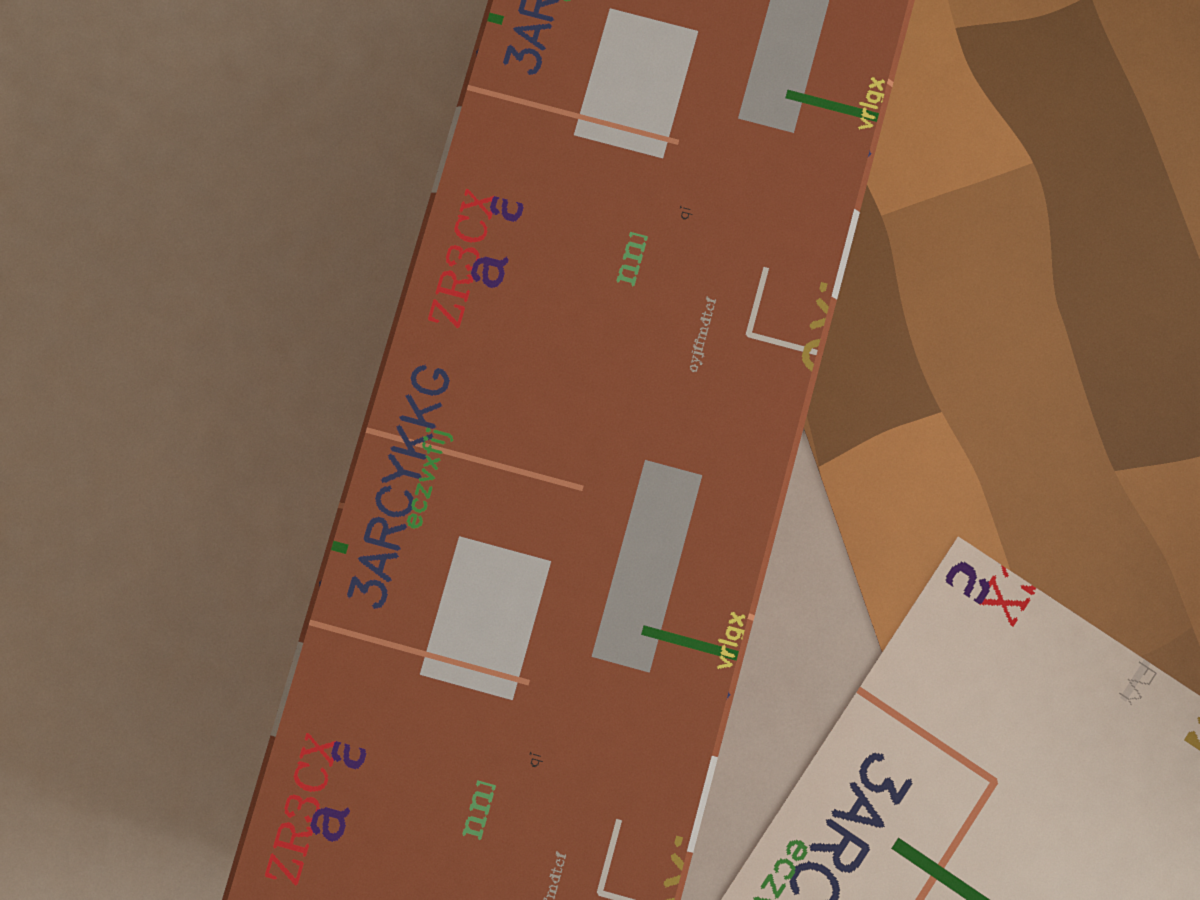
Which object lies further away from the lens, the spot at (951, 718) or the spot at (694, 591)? The spot at (951, 718).
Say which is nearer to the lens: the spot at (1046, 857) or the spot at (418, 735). The spot at (418, 735).
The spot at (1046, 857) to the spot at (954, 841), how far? 1.9 cm.
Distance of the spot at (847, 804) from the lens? 38.5 cm.
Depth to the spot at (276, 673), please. 39.1 cm.
